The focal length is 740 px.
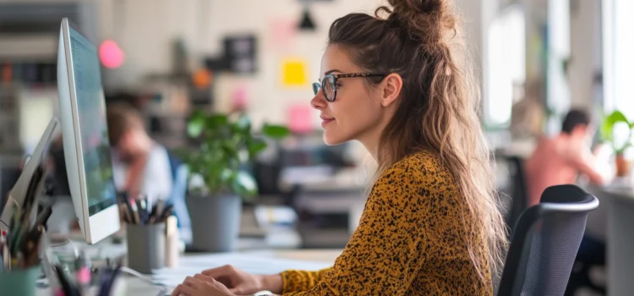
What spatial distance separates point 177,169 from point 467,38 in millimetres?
2809

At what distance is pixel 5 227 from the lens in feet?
4.52

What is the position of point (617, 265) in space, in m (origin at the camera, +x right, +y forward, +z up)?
(1.38, 3.40, -0.54)

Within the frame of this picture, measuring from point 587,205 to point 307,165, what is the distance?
6.05m

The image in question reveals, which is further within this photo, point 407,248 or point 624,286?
point 624,286

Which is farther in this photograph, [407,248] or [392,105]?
[392,105]

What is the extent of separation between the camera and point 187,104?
8.22m

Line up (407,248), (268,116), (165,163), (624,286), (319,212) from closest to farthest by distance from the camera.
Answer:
1. (407,248)
2. (624,286)
3. (165,163)
4. (319,212)
5. (268,116)

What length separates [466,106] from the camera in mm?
1436

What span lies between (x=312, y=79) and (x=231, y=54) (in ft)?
3.12

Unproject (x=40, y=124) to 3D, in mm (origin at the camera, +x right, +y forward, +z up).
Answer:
(-2928, 7871, 247)

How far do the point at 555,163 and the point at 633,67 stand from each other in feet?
4.52

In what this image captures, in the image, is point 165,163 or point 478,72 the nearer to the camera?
point 478,72

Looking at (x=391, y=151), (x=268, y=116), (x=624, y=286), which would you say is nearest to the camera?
(x=391, y=151)

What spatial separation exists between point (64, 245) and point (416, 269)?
3.88 ft

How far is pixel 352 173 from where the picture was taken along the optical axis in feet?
20.5

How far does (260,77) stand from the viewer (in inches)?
329

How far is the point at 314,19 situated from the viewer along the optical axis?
830 cm

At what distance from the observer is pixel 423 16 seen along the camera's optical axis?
4.63ft

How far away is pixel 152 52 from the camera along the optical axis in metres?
8.28

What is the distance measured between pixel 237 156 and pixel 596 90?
170 inches

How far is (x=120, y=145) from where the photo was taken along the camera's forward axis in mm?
4207

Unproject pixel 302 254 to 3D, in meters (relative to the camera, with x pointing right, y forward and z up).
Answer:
(-0.04, 2.11, -0.30)
